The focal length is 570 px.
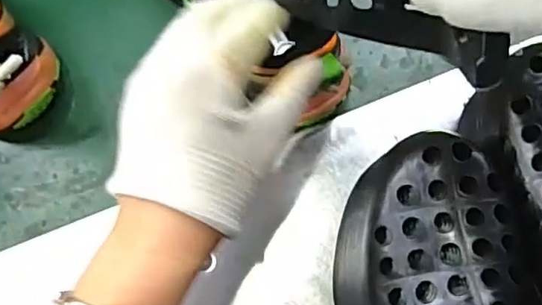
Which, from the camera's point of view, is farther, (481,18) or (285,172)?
(285,172)

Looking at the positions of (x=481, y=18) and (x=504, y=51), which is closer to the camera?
(x=481, y=18)

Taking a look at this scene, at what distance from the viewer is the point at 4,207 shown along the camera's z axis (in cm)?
43.6

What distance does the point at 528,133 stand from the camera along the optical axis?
11.31 inches

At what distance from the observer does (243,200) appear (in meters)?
0.28

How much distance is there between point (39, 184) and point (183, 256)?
0.21 metres

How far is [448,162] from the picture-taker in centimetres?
27.9

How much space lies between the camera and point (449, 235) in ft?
0.89

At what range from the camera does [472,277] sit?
260mm

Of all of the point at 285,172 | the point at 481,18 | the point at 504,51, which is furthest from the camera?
the point at 285,172

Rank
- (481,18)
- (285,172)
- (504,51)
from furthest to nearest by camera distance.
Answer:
1. (285,172)
2. (504,51)
3. (481,18)

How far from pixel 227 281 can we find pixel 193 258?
131mm

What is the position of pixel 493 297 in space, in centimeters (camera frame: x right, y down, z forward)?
(10.7, 6.8, 25.4)

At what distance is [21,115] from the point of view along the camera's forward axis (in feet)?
1.34

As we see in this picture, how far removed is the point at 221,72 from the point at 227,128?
24 mm

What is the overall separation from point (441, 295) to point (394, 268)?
2.8 cm

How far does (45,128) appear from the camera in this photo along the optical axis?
0.45 metres

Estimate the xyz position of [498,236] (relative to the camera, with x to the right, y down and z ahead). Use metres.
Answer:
(0.113, 0.041, 0.268)

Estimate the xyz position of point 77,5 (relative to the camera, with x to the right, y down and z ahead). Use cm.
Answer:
(-13.8, -10.4, 46.8)

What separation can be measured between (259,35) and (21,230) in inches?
9.81

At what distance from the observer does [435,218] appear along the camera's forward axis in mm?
275

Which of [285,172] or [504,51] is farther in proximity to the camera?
[285,172]

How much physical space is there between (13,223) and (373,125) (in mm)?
297
